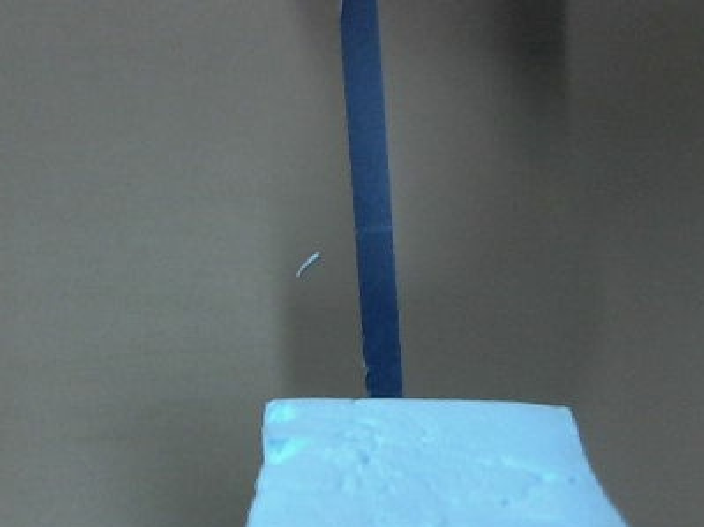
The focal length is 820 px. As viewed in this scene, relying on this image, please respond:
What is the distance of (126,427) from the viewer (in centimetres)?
22.2

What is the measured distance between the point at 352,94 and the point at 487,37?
0.038 metres

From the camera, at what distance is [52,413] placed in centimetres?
22.1

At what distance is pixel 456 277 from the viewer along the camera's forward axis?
219mm

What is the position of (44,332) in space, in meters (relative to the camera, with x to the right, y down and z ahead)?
(-0.082, 0.018, 0.218)

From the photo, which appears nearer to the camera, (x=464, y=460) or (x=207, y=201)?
(x=464, y=460)

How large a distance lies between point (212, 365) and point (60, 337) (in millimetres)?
41

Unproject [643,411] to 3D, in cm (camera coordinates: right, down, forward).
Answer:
(8.0, 4.1, 22.5)

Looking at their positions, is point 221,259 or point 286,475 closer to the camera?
point 286,475

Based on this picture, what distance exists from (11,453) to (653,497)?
0.580 ft

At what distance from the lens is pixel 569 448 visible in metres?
0.139

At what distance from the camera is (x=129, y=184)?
214mm

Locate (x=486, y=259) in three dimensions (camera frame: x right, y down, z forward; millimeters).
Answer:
(36, -1, 218)

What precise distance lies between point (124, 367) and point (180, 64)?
8.2 centimetres

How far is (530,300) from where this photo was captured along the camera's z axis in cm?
22.0

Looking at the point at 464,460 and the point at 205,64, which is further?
the point at 205,64

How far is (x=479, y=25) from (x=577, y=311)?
0.080 m

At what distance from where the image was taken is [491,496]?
0.125 m

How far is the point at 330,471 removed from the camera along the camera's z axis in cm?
13.0

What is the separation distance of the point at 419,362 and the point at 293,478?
9.7 centimetres

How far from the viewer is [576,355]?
0.222m
